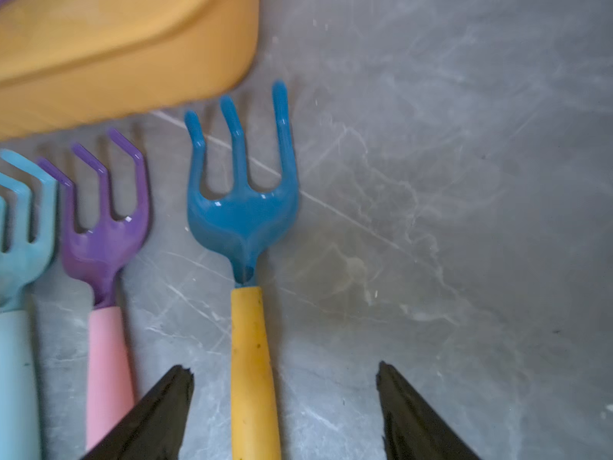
The dark blue rake at [244, 215] - right of the hand or not? Answer in JSON.
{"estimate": false}
How far forward until the jaws are level with the dark blue rake at [244, 215]? (Unit: cm) Answer in JSON.
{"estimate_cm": 8.7}
wrist cam: the dark blue rake at [244, 215] above or below the jaws' center line, how far
(Unit: cm) Answer in JSON. Count down as positive.
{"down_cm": -2.4}
